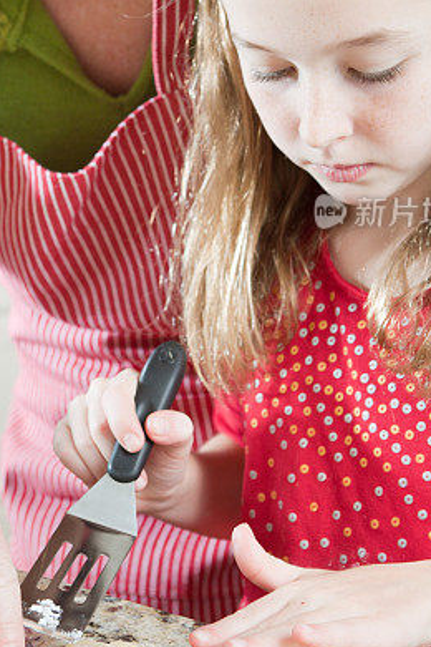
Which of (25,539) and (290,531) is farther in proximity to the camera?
(25,539)

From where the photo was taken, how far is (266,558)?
782 mm

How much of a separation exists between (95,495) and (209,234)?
0.27 meters

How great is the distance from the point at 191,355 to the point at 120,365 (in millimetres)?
131

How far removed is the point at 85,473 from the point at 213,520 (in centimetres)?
19

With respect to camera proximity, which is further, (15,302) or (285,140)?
(15,302)

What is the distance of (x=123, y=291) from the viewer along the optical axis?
116cm

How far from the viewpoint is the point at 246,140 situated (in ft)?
3.29

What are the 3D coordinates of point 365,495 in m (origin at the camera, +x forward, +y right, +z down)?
(1.00, 0.11, 0.12)

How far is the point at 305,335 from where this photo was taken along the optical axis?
1.04m

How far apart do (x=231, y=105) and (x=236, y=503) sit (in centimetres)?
32

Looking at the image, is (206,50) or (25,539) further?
(25,539)

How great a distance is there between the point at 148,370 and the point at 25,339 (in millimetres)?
385

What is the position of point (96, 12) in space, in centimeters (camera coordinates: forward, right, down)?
(111, -10, -26)

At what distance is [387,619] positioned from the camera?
0.76 meters

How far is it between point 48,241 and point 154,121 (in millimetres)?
148

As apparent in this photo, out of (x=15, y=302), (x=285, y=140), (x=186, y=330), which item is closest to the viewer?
(x=285, y=140)

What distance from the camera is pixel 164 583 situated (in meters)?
1.16

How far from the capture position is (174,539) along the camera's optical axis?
1.16 meters

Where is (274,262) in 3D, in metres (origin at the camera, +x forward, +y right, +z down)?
(1.04, 0.05, -0.05)

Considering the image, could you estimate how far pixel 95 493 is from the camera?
84 cm

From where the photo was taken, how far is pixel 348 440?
101 centimetres

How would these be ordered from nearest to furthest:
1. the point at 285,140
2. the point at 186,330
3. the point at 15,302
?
the point at 285,140
the point at 186,330
the point at 15,302
